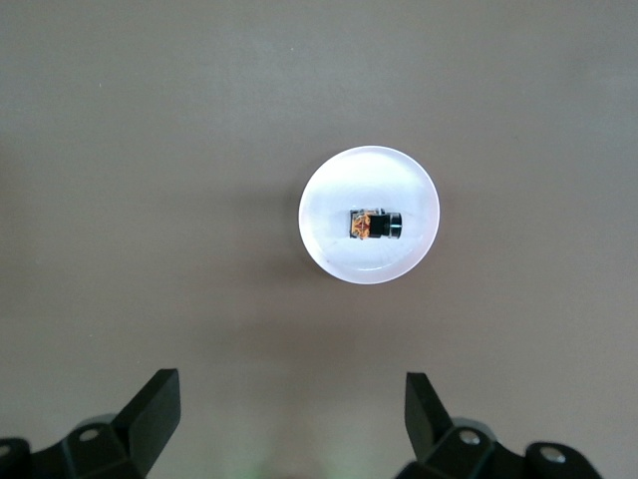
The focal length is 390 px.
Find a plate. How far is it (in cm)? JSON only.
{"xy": [364, 179], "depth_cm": 50.7}
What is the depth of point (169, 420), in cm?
14.2
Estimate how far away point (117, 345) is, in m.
0.567
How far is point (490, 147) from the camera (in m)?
0.501
